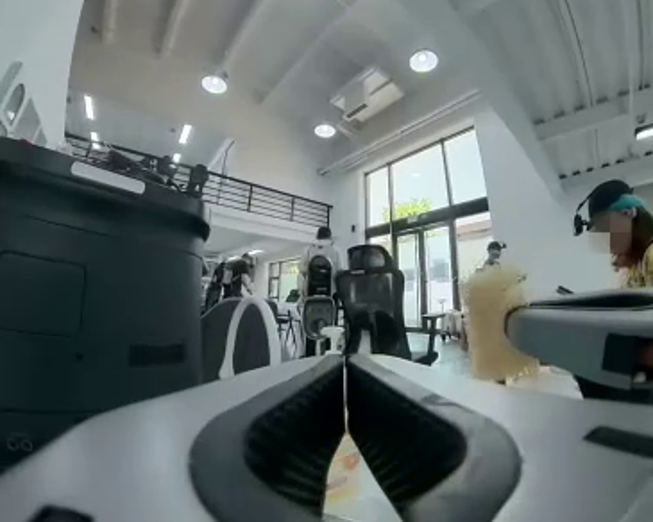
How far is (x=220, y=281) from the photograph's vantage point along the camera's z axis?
368.1cm

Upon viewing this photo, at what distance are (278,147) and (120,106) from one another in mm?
3508

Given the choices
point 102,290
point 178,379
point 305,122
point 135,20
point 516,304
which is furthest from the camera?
point 305,122

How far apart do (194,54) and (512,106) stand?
18.166ft

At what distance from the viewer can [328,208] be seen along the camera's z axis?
713.8 cm

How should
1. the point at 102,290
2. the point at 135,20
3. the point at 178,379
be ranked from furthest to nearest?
the point at 135,20
the point at 178,379
the point at 102,290

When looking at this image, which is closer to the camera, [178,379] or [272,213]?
[178,379]

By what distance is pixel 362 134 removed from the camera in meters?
5.899

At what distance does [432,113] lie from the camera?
4.562 m

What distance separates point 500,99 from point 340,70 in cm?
381.5

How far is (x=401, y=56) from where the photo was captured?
12.695ft

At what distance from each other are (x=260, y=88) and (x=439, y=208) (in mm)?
4622

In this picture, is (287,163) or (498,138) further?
(287,163)

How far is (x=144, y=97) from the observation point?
162.31 inches

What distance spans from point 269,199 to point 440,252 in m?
4.003

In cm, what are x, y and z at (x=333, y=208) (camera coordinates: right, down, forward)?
(18.7, -141.2, 710.8)

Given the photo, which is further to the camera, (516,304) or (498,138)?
(498,138)

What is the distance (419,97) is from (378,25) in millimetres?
1816

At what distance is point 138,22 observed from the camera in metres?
3.152

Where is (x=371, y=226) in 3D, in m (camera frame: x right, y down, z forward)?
(1.091, -0.844, 6.469)

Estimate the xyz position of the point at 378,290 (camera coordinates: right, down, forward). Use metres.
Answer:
(0.300, 0.175, 1.556)

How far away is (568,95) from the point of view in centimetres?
168.7

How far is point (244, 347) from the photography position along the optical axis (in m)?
0.994
